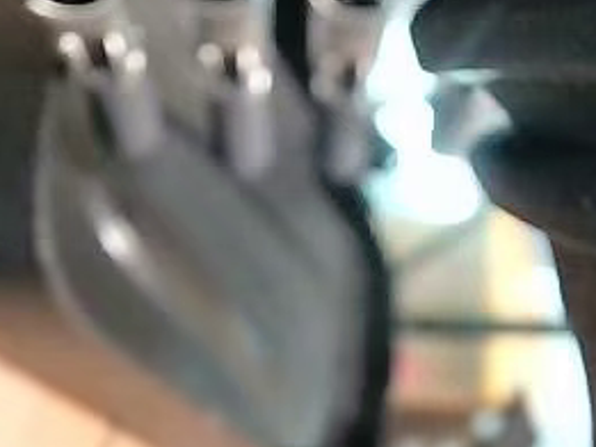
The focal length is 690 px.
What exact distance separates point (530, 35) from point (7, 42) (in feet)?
0.307

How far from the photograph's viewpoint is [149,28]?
13.0 cm

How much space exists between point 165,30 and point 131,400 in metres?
0.087

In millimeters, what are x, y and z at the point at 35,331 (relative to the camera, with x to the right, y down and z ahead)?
(-52, 22, 131)

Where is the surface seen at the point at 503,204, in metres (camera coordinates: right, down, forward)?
(0.020, -0.002, 0.068)

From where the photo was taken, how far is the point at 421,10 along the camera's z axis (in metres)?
0.071

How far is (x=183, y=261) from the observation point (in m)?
0.158

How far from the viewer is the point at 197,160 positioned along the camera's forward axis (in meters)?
0.155

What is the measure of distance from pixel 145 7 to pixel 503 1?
0.276ft

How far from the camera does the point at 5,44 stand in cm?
11.9

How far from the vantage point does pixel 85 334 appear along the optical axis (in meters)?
0.136

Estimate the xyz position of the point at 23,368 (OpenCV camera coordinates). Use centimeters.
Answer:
(-5.7, 3.0, 13.6)

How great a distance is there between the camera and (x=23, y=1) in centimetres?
10.7

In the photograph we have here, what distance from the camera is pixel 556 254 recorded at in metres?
0.064

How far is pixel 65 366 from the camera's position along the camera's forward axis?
0.142m
